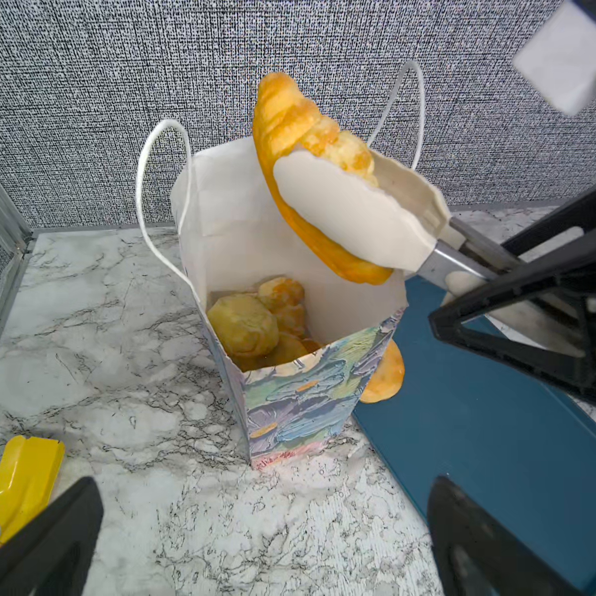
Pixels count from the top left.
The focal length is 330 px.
With 400 mm more along my pointing direction, would I still be short of the yellow scoop at <24, 475>? Return JSON.

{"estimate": false}

What's the lateral misalignment of the yellow scoop at <24, 475> relative to the jaws in mm? Return JSON. Positive means right.

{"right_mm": -267}

How far off is the ridged croissant at <285, 118> from the fingertips in each gripper direction in mm? Return JSON. Use signs: + is right and up and forward.

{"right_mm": 16, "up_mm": 91, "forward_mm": 145}

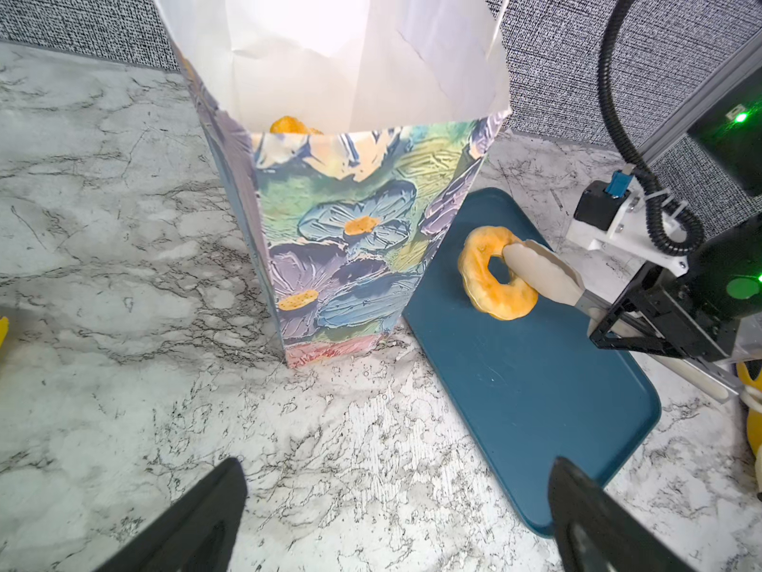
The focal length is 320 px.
With 200 mm more along my pointing direction, would I still be short of the paper bag at <357, 237>? Return JSON.

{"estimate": false}

What's the lateral misalignment of the paper bag at <357, 237> relative to the jaws in mm? Return JSON. Count right as positive.

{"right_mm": -17}

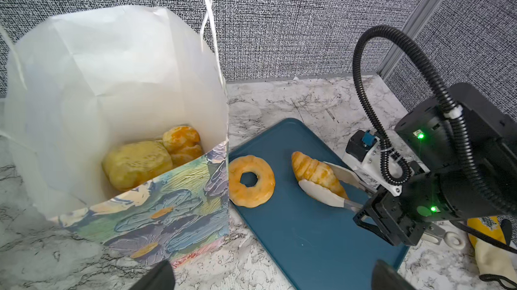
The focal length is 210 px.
With 100 mm more along my pointing direction, would I still be short of the tray at <318, 252>? Return JSON.

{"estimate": true}

What's the lateral misalignment of the paper bag at <157, 213> relative to the jaws in mm? Return JSON. Count right as positive.

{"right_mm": -93}

